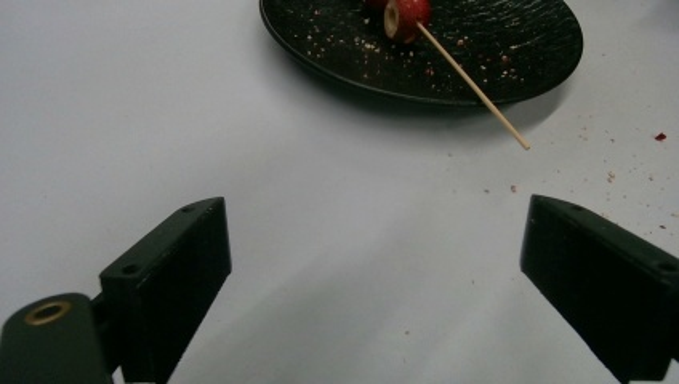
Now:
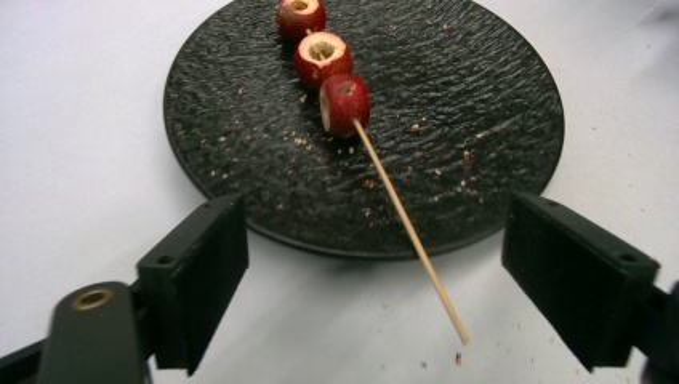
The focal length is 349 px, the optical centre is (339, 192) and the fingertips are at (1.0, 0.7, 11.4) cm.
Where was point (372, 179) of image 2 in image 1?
[432, 70]
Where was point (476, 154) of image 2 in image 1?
[512, 58]
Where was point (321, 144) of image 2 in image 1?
[386, 49]
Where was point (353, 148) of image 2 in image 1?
[412, 52]
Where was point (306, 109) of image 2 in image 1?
[370, 28]
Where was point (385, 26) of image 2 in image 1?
out of view
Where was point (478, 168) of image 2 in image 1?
[515, 65]
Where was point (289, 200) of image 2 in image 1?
[370, 74]
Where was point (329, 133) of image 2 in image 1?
[393, 40]
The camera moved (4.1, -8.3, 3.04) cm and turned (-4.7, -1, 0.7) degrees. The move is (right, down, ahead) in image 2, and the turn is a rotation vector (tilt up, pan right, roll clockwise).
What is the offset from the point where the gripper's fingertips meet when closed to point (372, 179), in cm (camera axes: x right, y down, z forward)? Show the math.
In image 1: (432, 70)
Lens distortion: small
Corrected for the turn = (432, 70) rotated by (4.7, 1, -0.7) degrees = (440, 35)
Disparity in y = 35 - 179 = -144 px
Pixels from centre = 35 - 192 = -157 px
Depth = (focal length * move down - pixels from centre * move ahead) / disparity = (349 * (-8.3) - (-157) * 3.04) / (-144) = (-2896.7 - (-477.28)) / (-144) = -2419.42 / (-144) = 16.8 cm
Right of the camera = (x - centre x) * depth / focal length = (372 - 339) * 16.8 / 349 = 1.6 cm
Down from the camera = (y - centre y) * depth / focal length = (179 - 192) * 16.8 / 349 = -0.6 cm
From the fingertips = (right, down, depth) - fingertips = (1.6, -0.6, 16.8) - (1.0, 0.7, 11.4) = (0.6, -1.3, 5.4) cm
Between the fingers? no
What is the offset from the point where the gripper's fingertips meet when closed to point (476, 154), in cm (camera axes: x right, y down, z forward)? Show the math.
In image 1: (512, 58)
Lens distortion: small
Corrected for the turn = (512, 58) rotated by (4.7, 1, -0.7) degrees = (524, 20)
Disparity in y = 20 - 154 = -134 px
Pixels from centre = 20 - 192 = -172 px
Depth = (focal length * move down - pixels from centre * move ahead) / disparity = (349 * (-8.3) - (-172) * 3.04) / (-134) = (-2896.7 - (-522.88)) / (-134) = -2373.82 / (-134) = 17.7 cm
Right of the camera = (x - centre x) * depth / focal length = (476 - 339) * 17.7 / 349 = 6.9 cm
Down from the camera = (y - centre y) * depth / focal length = (154 - 192) * 17.7 / 349 = -1.9 cm
From the fingertips = (right, down, depth) - fingertips = (6.9, -1.9, 17.7) - (1.0, 0.7, 11.4) = (5.9, -2.6, 6.3) cm
Between the fingers? no
